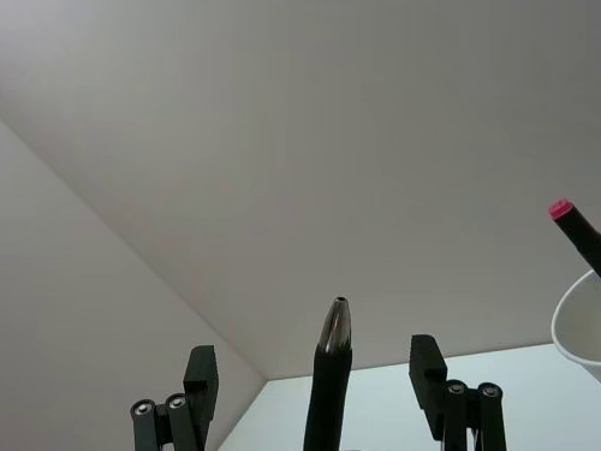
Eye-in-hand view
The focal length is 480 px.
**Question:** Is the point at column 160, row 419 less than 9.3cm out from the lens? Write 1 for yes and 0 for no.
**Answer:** 0

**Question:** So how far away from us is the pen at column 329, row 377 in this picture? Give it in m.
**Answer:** About 0.15m.

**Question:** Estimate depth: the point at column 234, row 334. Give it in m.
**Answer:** About 0.85m.

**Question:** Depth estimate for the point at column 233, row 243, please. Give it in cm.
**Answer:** About 65cm.

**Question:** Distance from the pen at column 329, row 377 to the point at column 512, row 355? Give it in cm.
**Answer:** About 38cm.

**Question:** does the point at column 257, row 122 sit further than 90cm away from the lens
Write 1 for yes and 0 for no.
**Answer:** 0

